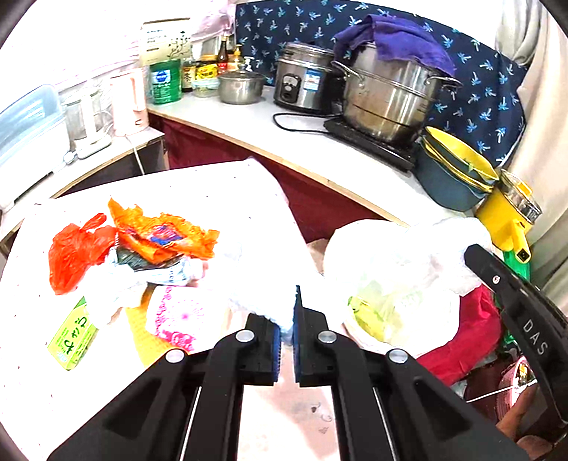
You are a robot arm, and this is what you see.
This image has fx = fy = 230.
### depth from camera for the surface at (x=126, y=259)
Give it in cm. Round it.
about 25 centimetres

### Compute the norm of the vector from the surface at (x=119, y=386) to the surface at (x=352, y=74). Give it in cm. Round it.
about 73 centimetres

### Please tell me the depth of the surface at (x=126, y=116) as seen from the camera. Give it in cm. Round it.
about 60 centimetres

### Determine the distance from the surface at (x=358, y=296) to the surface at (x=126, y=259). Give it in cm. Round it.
about 49 centimetres

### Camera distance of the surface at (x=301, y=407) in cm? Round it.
about 19 centimetres

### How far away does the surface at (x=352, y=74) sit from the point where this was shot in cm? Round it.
about 45 centimetres

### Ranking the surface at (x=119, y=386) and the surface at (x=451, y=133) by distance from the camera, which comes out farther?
the surface at (x=451, y=133)

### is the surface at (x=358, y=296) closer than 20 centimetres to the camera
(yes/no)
no

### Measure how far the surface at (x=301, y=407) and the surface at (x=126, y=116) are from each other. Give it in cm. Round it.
about 93 centimetres

